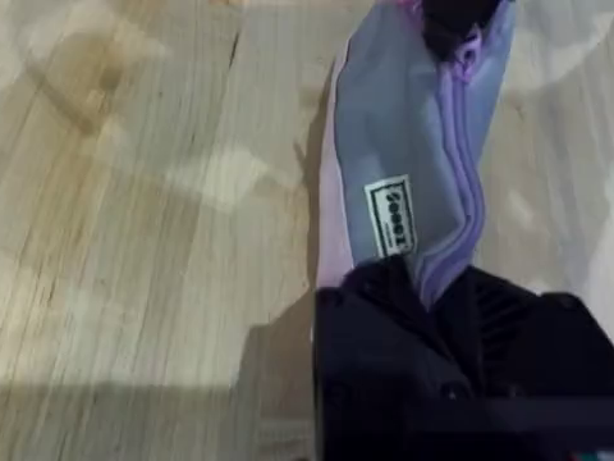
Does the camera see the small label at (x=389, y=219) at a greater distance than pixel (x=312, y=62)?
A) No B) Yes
A
